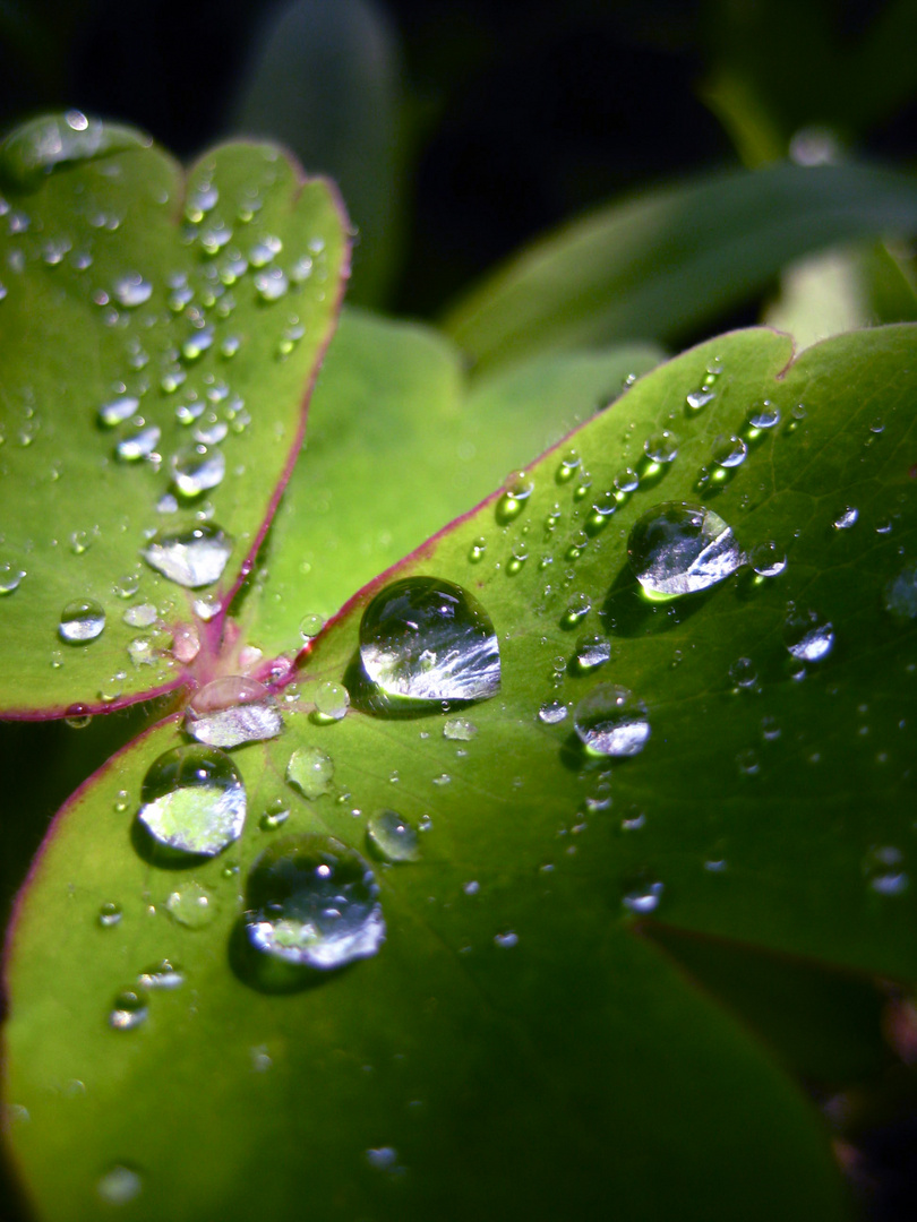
### What's the z-distance of pixel 507,1003 from the camera?
2.8 cm from the camera.

### What's the z-distance of the tiny water bead at 314,904 from the camera?
2.8 cm from the camera.

### What's the z-distance of the green leaf at 409,456 from the camera?
4.2 cm from the camera.

### What's the z-distance of the water droplet at 429,643 from the camera?
3.0 cm from the camera.

### What's the z-distance of pixel 840,283 from the camera?
5.4 cm from the camera.

### What's the z-distance of pixel 247,292 from the camera?
3.6 cm from the camera.

